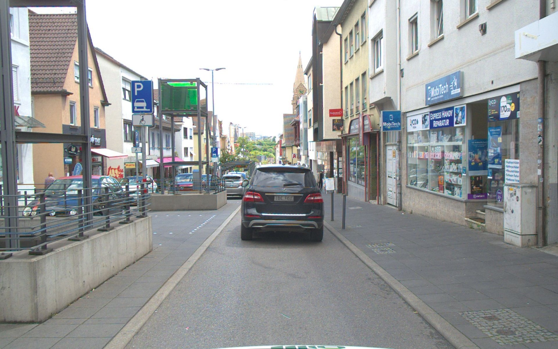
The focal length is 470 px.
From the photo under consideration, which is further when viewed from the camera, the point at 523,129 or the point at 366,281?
the point at 523,129

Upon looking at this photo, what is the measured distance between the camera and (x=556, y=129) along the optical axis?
8.11m

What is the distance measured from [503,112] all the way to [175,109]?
14442 millimetres

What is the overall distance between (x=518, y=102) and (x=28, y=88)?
75.4ft

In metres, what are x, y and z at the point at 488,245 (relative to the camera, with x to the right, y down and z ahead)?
(3.82, 1.32, 8.78)

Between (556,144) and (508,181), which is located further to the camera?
(508,181)

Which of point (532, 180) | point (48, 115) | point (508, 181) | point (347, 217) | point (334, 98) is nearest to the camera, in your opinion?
point (532, 180)

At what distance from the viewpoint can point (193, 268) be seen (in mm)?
7607

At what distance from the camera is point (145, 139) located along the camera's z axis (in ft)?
154

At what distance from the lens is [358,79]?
988 inches

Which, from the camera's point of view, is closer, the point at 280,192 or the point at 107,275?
the point at 107,275

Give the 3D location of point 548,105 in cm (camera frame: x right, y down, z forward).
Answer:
(460, -110, 813)

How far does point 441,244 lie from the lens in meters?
9.40

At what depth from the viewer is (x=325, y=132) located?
1294 inches

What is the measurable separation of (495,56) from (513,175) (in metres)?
2.46

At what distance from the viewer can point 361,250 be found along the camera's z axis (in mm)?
9439

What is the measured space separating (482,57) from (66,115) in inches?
992

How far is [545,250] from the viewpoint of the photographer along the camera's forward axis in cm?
805

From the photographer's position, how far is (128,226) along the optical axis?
7.58 meters

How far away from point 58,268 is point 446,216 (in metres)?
10.5

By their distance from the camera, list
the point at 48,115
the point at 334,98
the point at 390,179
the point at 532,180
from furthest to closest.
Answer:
the point at 334,98
the point at 48,115
the point at 390,179
the point at 532,180

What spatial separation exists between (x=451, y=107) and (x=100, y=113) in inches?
1106

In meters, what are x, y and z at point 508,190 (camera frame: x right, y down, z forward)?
(4.28, 0.35, 8.91)
